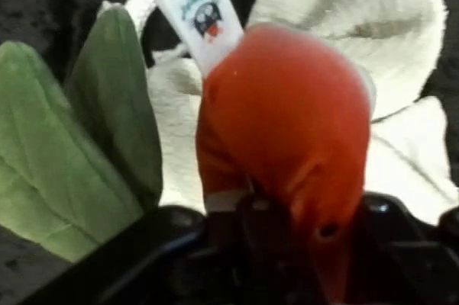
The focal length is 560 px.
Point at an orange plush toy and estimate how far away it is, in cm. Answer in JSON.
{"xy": [286, 110], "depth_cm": 13.3}
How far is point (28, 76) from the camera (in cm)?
19.5
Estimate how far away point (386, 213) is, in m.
0.125
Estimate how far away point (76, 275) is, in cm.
10.2
